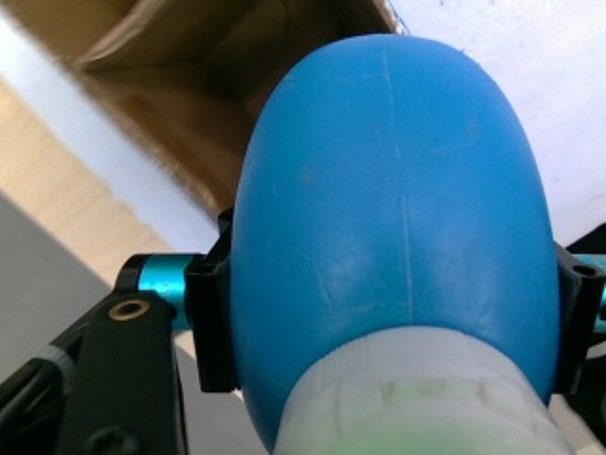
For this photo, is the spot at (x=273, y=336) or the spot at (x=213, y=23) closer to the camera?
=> The spot at (x=273, y=336).
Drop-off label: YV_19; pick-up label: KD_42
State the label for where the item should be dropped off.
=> The drop-off label is YV_19.
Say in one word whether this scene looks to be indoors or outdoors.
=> Indoors
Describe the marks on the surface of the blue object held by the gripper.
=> Faint, thin, pale scratches
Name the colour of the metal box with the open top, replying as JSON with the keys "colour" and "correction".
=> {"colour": "brown", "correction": "The open box looks like cardboard, not metal."}
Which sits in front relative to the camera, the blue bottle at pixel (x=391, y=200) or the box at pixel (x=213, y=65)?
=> The blue bottle.
